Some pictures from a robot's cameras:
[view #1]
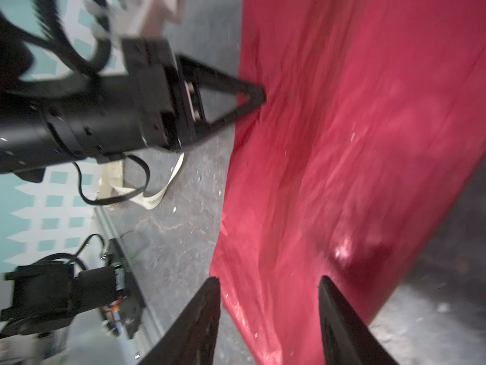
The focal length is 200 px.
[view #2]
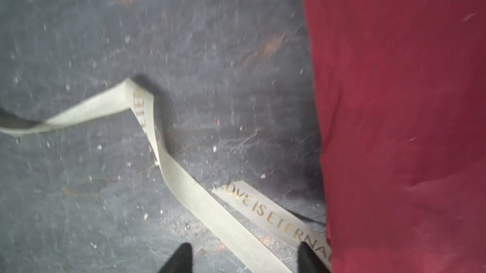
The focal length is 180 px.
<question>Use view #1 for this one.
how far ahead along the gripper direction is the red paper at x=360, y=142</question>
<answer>Close to 7.4 centimetres.</answer>
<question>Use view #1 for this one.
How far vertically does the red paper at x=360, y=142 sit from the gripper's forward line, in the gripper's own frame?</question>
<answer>I'd say 4.2 centimetres up.</answer>
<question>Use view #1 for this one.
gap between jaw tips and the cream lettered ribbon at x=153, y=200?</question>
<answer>Estimated at 28.9 centimetres.</answer>
